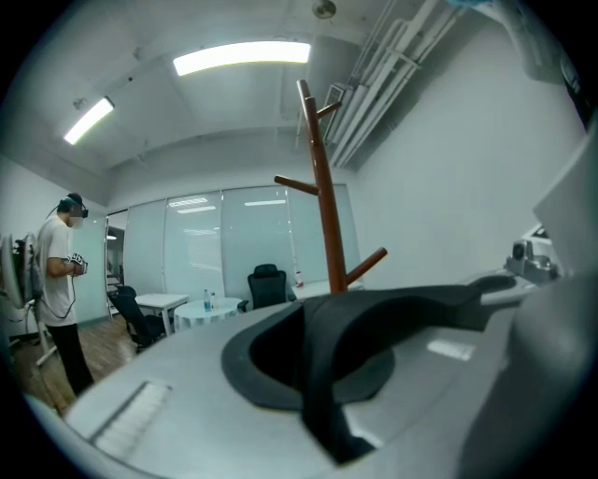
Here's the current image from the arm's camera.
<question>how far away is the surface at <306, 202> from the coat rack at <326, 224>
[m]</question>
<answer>2.14</answer>
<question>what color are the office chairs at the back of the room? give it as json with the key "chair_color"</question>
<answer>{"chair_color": "black"}</answer>
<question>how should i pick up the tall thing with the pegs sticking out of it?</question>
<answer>grip it around the main upright post rather than by a peg, and keep it vertical so it doesn't tip.</answer>
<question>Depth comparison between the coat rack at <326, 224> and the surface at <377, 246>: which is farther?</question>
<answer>surface at <377, 246></answer>
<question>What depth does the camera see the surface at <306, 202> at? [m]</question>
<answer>2.32</answer>
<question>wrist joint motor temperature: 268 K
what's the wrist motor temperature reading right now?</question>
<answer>the wrist motor temperature reads 268 K.</answer>
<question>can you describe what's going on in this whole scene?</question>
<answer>it's a fisheye view of a bright office-like room with white walls, frosted glass panels and pipes along the ceiling. a reddish-brown stand with pegs rises up in the middle, behind a dark curved object on a pale surface. on the left someone in a white t-shirt is standing with a headset on, and there are chairs and small tables at the back.</answer>
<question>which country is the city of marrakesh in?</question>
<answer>morocco</answer>
